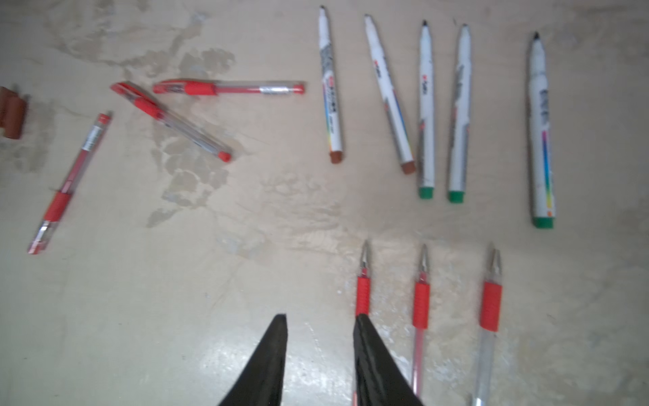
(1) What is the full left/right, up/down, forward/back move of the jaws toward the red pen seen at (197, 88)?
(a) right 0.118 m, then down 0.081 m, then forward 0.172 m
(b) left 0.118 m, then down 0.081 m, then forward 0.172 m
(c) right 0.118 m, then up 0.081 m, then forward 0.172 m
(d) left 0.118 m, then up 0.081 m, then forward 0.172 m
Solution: d
